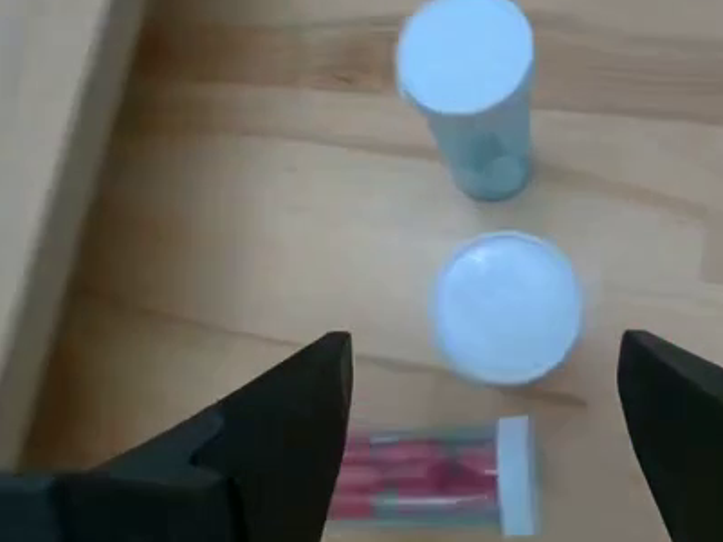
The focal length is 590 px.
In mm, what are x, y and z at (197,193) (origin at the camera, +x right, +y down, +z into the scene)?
(-51, -25, 193)

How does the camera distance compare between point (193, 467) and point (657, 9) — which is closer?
point (193, 467)

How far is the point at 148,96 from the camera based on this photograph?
20.7 centimetres

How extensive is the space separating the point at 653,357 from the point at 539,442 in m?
0.068

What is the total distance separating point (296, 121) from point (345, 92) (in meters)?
0.018

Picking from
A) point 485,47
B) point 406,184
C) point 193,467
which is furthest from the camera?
point 406,184

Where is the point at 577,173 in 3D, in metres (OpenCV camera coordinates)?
(0.060, -0.027, 0.156)

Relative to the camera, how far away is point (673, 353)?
0.088m

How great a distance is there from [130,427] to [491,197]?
126mm

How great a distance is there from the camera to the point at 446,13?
111 mm

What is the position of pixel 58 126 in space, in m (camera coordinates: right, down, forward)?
(-0.075, -0.036, 0.156)

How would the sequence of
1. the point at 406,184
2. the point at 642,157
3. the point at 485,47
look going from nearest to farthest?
the point at 485,47, the point at 642,157, the point at 406,184

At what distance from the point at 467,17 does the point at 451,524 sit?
12.1 cm

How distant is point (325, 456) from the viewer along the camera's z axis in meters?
0.090

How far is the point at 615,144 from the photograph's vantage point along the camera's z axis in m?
0.154

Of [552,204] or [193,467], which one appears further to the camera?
[552,204]

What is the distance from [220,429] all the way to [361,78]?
0.137m

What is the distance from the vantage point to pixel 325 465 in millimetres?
91

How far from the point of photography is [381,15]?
0.605 ft

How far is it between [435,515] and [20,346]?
0.107 meters

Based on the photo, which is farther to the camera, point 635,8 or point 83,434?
point 83,434

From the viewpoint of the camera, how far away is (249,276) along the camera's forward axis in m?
0.182

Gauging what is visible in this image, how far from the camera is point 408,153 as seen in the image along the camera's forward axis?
173 millimetres
